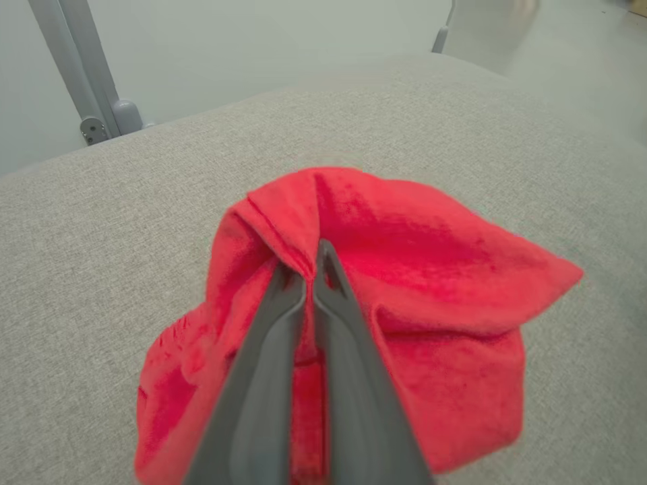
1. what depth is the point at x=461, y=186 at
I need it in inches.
11.3in.
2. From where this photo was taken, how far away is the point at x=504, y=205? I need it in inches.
11.0in.
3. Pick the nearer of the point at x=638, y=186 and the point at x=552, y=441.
The point at x=552, y=441.
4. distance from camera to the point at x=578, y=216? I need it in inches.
11.4in.
